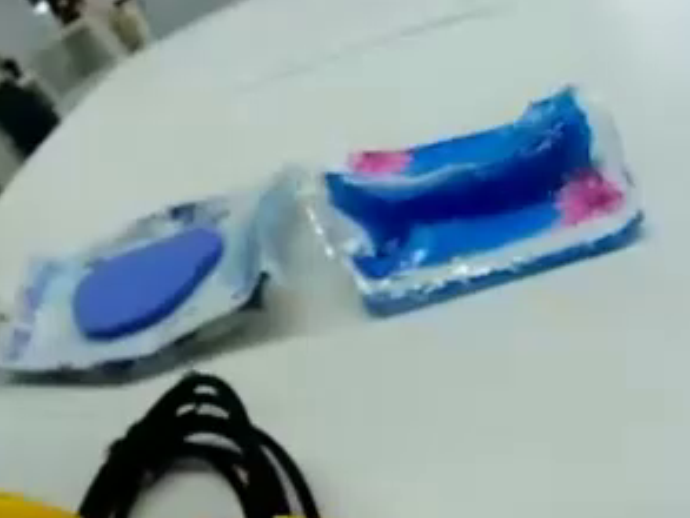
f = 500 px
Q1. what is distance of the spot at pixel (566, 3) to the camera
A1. about 36.9 cm

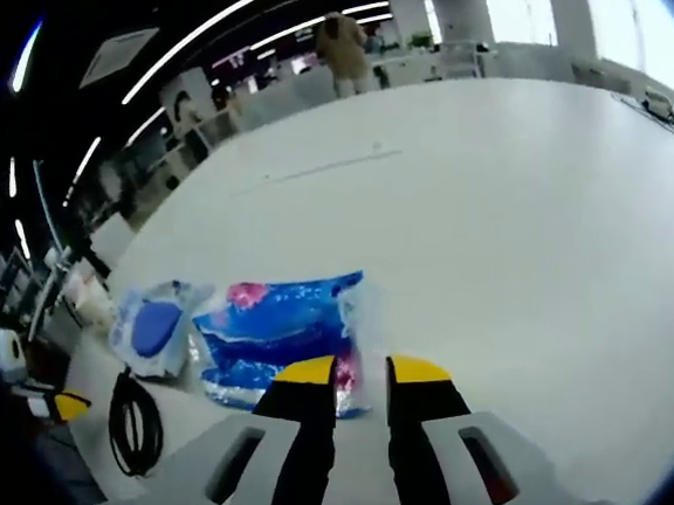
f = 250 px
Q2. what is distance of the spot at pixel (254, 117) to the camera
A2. about 95.0 cm

